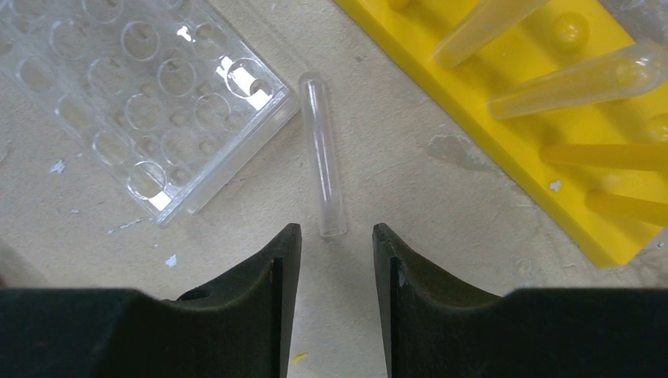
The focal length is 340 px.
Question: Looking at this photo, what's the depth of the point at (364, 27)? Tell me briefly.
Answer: Close to 15.5 cm.

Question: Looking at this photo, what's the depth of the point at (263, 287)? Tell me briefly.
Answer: Close to 8.1 cm.

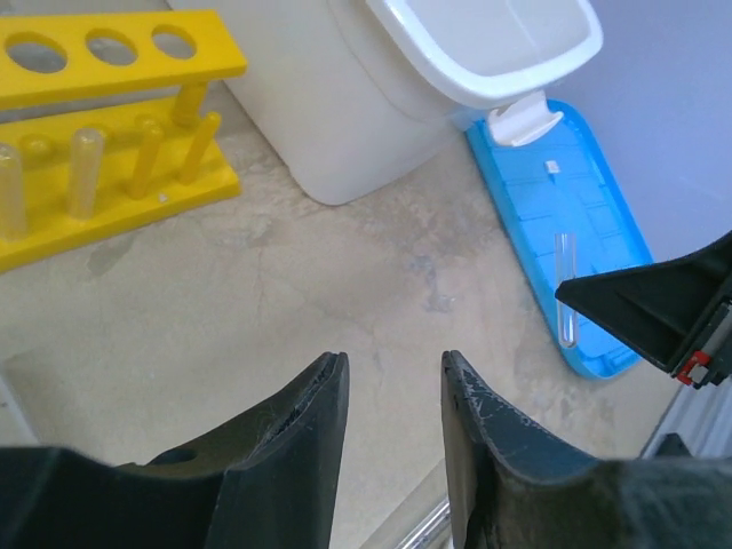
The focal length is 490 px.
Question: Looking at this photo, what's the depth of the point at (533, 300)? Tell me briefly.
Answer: Close to 48.5 cm.

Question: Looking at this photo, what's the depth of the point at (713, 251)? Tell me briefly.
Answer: Close to 24.3 cm.

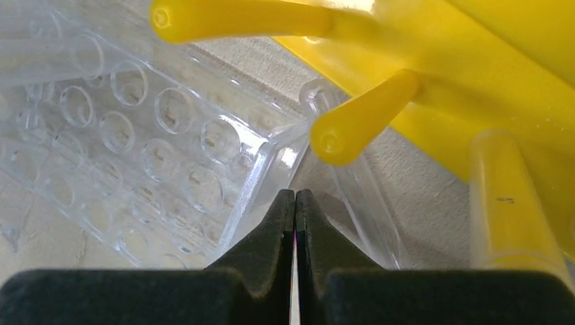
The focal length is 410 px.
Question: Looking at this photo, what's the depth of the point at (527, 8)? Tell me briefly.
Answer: Close to 9.9 cm.

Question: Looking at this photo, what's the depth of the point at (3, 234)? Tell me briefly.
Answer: Close to 24.5 cm.

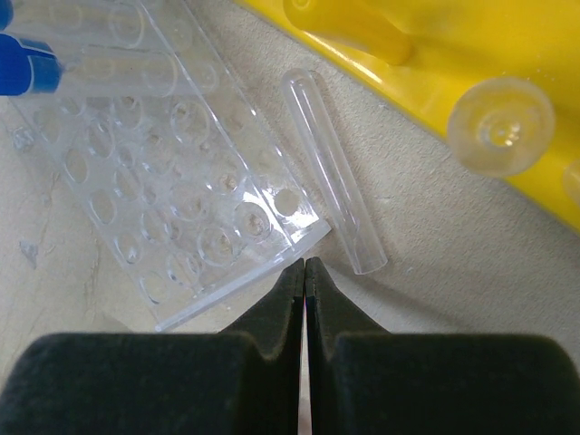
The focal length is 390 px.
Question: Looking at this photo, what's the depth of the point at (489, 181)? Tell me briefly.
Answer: Close to 12.5 cm.

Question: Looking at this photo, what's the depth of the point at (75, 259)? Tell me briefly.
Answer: Close to 22.6 cm.

